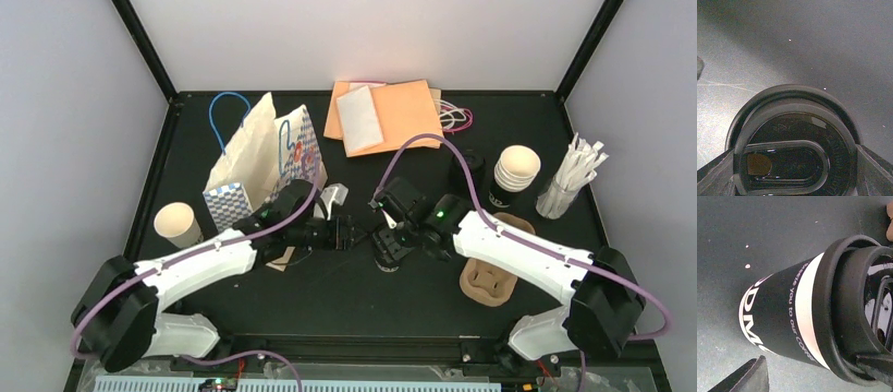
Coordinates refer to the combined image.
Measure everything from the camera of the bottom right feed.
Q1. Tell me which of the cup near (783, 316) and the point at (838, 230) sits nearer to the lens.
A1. cup near (783, 316)

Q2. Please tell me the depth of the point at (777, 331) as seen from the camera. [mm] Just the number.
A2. 160

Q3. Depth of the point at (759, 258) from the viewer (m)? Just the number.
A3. 0.232

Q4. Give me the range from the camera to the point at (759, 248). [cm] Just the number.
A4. 23.3

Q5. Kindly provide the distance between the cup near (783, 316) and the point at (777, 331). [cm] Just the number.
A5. 1.5

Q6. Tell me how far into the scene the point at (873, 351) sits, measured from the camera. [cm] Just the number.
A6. 12.0

